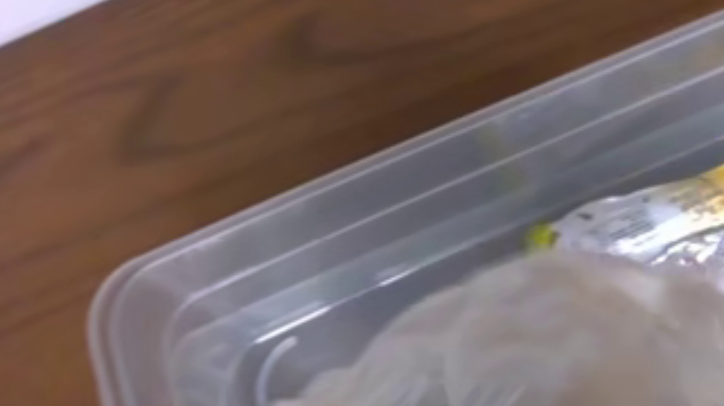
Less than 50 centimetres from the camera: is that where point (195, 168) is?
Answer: Yep
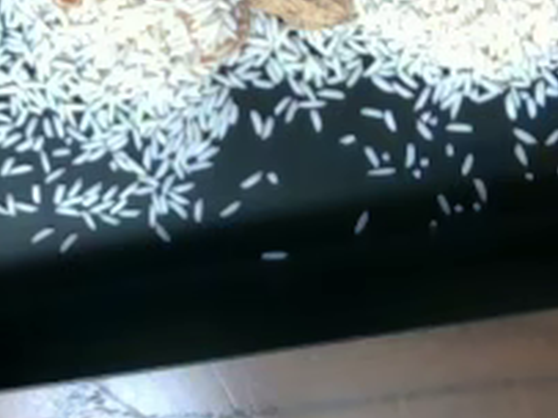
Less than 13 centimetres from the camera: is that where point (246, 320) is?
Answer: Nope
